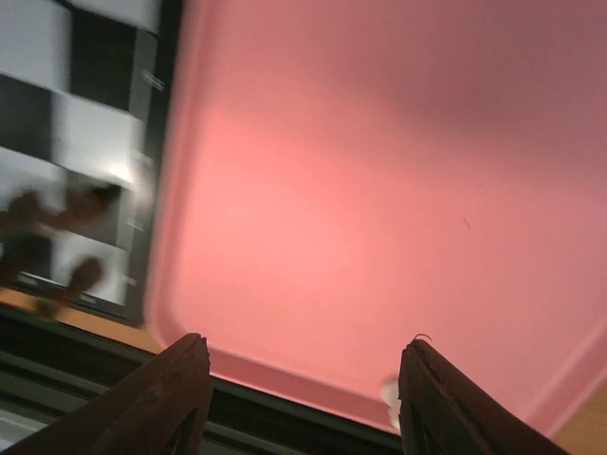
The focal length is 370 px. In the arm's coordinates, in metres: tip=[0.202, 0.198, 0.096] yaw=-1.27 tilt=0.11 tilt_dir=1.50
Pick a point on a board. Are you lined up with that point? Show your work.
Board: at (87, 65)
Where the gripper would land: (328, 228)
Gap right in the picture ~ -0.093 m
Gap up in the picture ~ 0.070 m
Picture right, in the arm's axes = (cos(yaw), sin(yaw)) = (cos(-1.27), sin(-1.27)) = (0.296, -0.955)
Picture up, in the arm's axes = (-sin(yaw), cos(yaw)) = (0.955, 0.296)
Move = gap right * picture right + gap up * picture up = -0.093 * (0.296, -0.955) + 0.070 * (0.955, 0.296) = (0.039, 0.110) m
Goal = tip + move = (0.202, 0.198) + (0.039, 0.110) = (0.241, 0.308) m
Distance to move = sqrt(0.039**2 + 0.110**2) = 0.117 m
Lined up (within 0.02 m)? 0.117 >= 0.02, so no
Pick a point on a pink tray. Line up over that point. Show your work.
Pink tray: at (386, 165)
Where the gripper would land: (328, 228)
Gap right in the picture ~ 0.024 m
Gap up in the picture ~ 0.030 m
Picture right, in the arm's axes = (cos(yaw), sin(yaw)) = (cos(-1.27), sin(-1.27)) = (0.296, -0.955)
Picture up, in the arm's axes = (-sin(yaw), cos(yaw)) = (0.955, 0.296)
Move = gap right * picture right + gap up * picture up = 0.024 * (0.296, -0.955) + 0.030 * (0.955, 0.296) = (0.036, -0.014) m
Goal = tip + move = (0.202, 0.198) + (0.036, -0.014) = (0.238, 0.184) m
Distance to move = sqrt(0.036**2 + (-0.014)**2) = 0.039 m
Lined up before the move (within 0.02 m)? 0.039 >= 0.02, so no
